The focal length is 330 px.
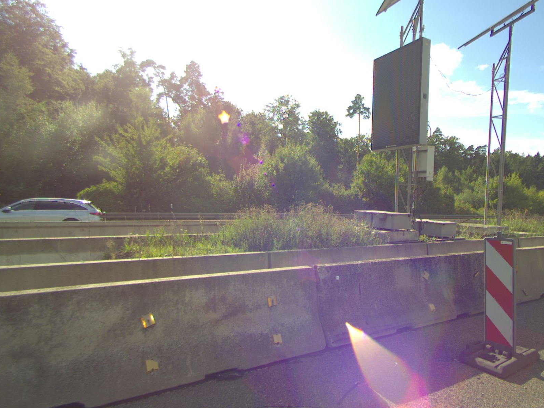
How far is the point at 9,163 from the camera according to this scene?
113 feet

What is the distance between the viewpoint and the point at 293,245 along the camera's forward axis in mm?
5494

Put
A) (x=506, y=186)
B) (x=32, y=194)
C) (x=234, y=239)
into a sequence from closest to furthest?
1. (x=234, y=239)
2. (x=32, y=194)
3. (x=506, y=186)

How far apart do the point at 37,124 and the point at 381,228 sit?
42.2m

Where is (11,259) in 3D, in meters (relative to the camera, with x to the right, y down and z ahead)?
(-3.66, 0.75, 4.88)

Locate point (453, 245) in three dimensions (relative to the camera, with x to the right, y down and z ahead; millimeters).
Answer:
(3857, 847, 6922)

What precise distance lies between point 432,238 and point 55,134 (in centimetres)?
4154

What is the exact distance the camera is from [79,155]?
38.0m

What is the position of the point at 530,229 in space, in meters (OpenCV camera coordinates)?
(7.36, 0.69, 9.20)

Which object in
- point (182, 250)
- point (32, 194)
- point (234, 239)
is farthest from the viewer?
point (32, 194)

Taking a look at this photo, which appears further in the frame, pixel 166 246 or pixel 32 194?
pixel 32 194

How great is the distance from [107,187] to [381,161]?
2755 centimetres

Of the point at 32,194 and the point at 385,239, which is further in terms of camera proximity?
the point at 32,194

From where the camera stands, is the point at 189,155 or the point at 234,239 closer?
the point at 234,239

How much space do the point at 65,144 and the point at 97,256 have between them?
38482 mm

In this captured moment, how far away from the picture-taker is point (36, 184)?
36.0 m

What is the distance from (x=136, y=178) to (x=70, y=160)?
16.1 meters

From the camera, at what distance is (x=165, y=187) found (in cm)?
2527

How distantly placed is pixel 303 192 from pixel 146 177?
43.2ft

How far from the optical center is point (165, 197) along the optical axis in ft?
81.9

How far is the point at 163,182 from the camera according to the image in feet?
85.3

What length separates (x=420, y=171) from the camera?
24.7ft

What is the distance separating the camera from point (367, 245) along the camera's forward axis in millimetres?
5790
